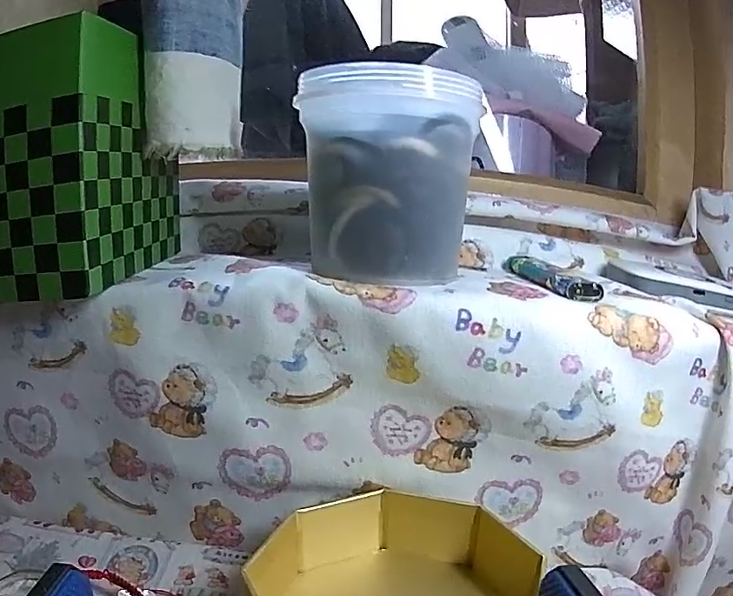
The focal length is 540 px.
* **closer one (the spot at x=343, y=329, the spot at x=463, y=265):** The spot at x=343, y=329
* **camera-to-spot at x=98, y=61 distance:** 205mm
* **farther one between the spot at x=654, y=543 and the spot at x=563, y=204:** The spot at x=563, y=204
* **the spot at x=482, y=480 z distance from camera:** 258mm
